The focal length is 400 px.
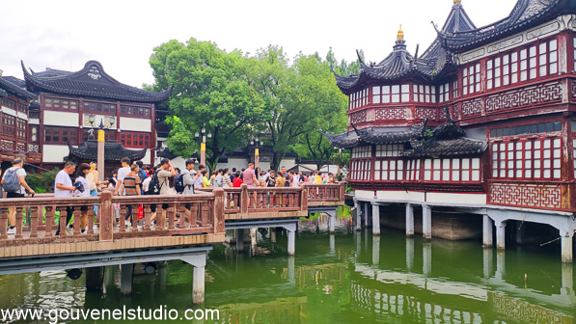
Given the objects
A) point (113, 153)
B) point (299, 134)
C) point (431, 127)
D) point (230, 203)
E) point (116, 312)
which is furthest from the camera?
point (299, 134)

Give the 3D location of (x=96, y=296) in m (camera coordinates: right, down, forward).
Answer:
(-5.08, 3.58, 10.69)

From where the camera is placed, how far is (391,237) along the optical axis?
67.1 ft

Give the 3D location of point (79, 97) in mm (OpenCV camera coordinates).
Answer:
(-17690, -5447, 34135)

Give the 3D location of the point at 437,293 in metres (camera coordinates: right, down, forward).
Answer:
(4.21, 3.71, 11.33)

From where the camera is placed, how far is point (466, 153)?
58.2 feet

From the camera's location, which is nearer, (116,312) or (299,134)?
(116,312)

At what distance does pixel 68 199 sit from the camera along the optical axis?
8065 millimetres

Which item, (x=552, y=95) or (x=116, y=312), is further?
(x=552, y=95)

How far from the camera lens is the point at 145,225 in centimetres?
884

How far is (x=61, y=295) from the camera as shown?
34.7 ft

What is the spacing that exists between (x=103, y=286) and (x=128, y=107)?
27.7m

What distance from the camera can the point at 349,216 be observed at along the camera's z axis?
31.1 m

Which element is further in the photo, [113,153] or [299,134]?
[299,134]

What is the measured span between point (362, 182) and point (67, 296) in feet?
50.5

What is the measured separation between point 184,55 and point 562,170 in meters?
29.2

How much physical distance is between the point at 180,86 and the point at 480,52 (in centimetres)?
2563

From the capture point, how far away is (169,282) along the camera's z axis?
1225 cm

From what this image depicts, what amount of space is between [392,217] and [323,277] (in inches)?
436

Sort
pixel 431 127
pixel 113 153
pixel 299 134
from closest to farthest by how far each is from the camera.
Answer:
pixel 431 127
pixel 113 153
pixel 299 134

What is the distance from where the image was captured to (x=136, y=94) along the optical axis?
119 ft

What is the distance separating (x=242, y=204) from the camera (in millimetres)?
13459

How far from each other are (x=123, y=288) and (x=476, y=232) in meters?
16.2
